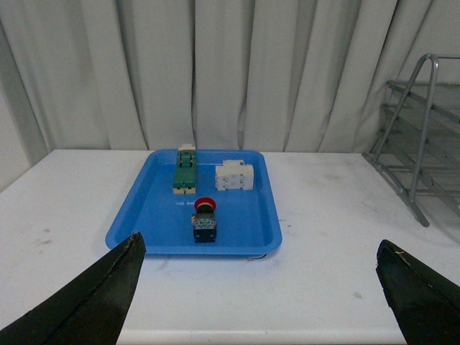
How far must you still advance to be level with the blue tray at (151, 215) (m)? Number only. 0.337
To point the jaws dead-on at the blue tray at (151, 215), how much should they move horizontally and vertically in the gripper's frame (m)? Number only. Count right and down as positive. -0.150, 0.252
